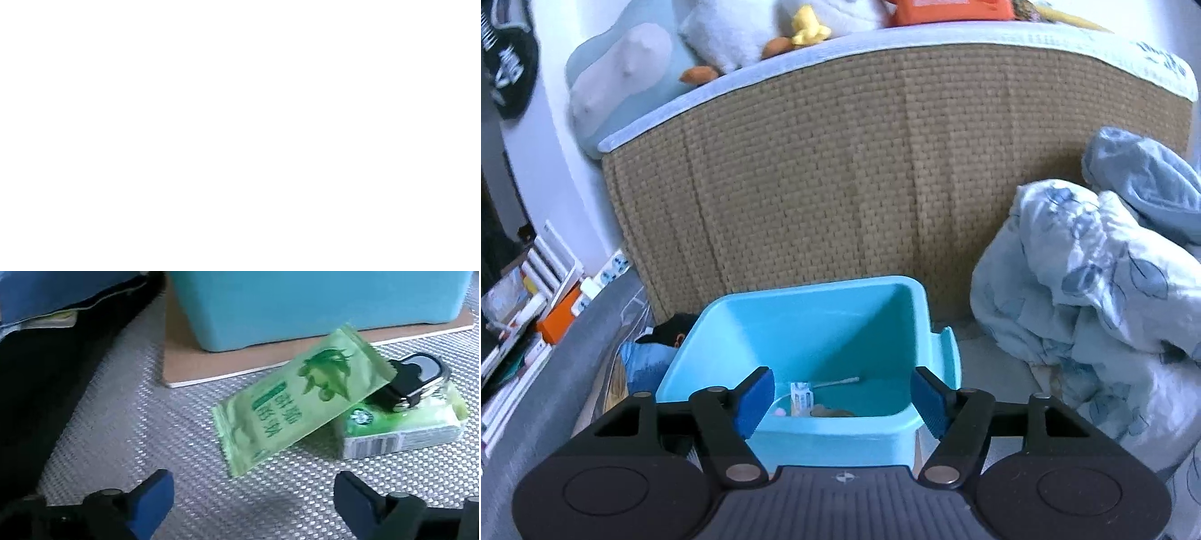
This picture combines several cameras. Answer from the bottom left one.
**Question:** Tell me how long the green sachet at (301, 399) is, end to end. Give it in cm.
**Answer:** 10.3

